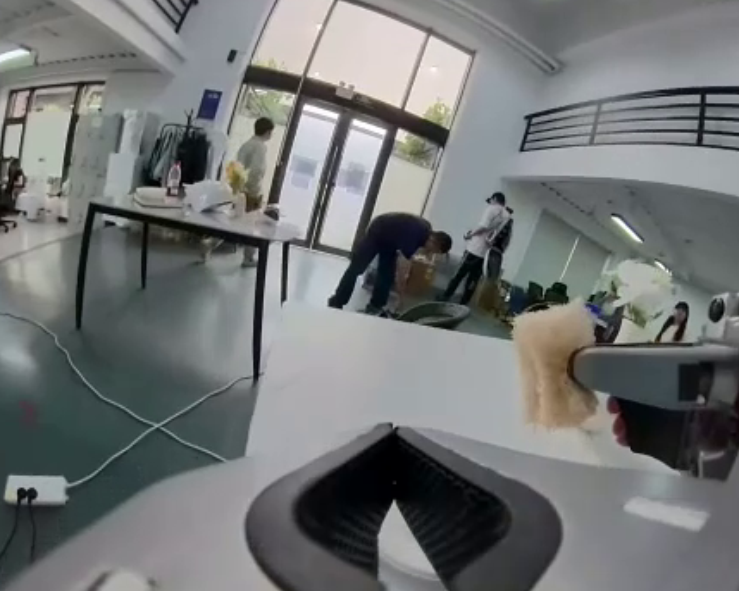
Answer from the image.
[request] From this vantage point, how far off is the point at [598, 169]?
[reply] 249.1 centimetres
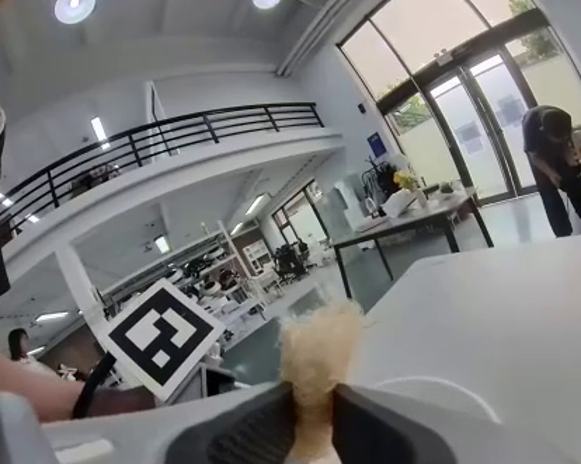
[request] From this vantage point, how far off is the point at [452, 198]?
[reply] 114.0 centimetres
